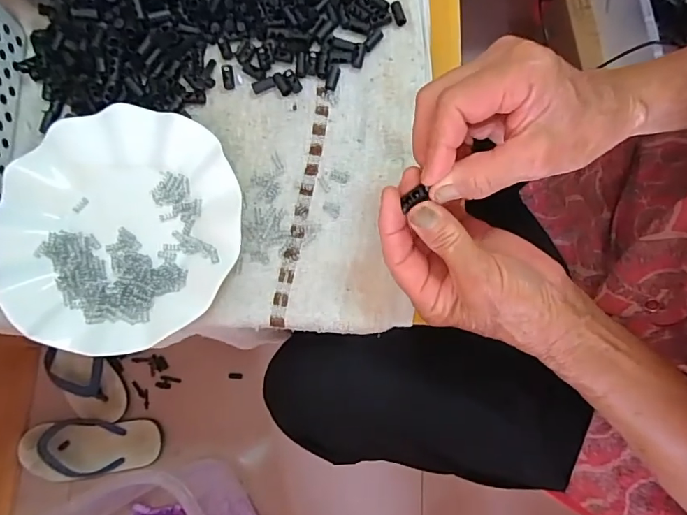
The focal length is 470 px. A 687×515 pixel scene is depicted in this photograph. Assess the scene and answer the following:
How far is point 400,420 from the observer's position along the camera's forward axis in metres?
0.38

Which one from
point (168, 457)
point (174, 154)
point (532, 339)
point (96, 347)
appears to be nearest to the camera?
point (532, 339)

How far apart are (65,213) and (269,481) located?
0.62 meters

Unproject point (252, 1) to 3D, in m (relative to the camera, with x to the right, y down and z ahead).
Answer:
(-0.072, -0.204, 0.386)

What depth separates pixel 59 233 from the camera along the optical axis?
376 mm

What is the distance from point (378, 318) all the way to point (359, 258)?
47 mm

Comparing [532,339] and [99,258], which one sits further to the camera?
[99,258]

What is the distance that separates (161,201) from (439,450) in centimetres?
30.0

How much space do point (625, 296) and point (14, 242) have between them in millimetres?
460

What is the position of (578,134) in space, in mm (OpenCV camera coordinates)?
(126, -66, 248)

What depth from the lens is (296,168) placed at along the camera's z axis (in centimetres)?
38.0

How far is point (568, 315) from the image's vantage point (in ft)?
0.91

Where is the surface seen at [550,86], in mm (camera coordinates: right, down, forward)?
(104, -86, 235)

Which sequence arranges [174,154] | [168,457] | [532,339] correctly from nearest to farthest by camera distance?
1. [532,339]
2. [174,154]
3. [168,457]

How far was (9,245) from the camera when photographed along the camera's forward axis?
0.37 meters

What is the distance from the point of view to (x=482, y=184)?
0.854 ft

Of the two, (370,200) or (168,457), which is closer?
(370,200)

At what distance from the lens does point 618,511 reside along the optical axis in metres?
0.35

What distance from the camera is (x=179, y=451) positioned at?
2.647 feet

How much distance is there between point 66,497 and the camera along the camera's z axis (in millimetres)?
806

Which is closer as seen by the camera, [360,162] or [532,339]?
[532,339]

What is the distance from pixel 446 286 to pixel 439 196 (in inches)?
2.21
